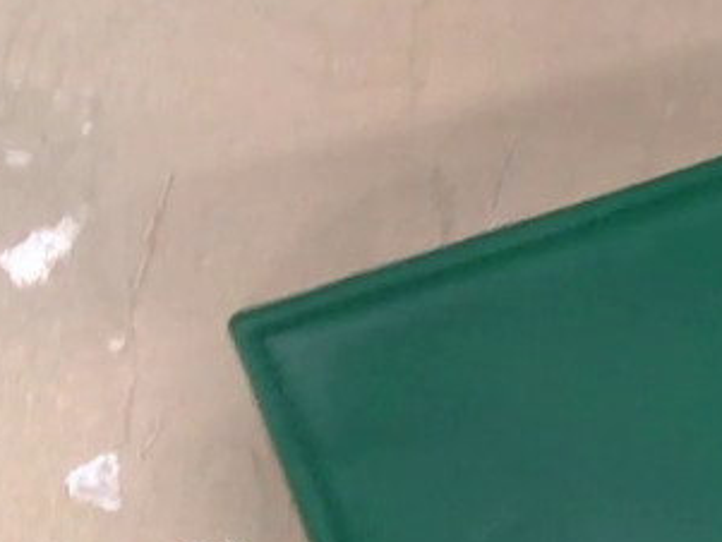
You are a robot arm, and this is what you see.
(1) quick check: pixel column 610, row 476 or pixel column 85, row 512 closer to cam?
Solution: Pixel column 610, row 476.
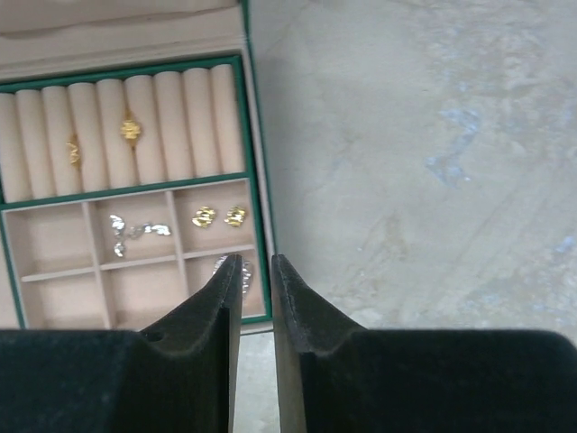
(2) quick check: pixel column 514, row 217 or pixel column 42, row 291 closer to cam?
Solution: Pixel column 42, row 291.
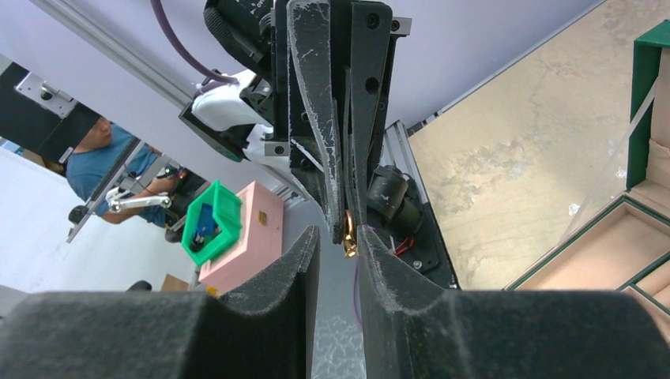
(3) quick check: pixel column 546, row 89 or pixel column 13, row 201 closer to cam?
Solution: Pixel column 546, row 89.
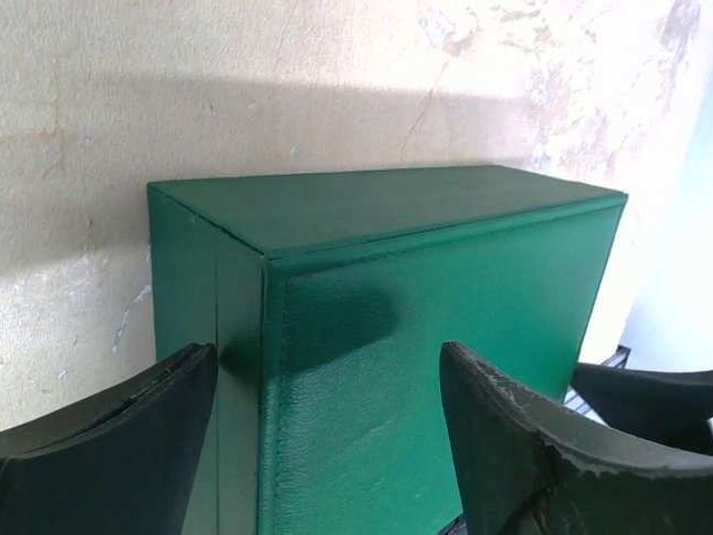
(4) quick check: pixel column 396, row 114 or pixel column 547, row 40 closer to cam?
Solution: Pixel column 396, row 114.
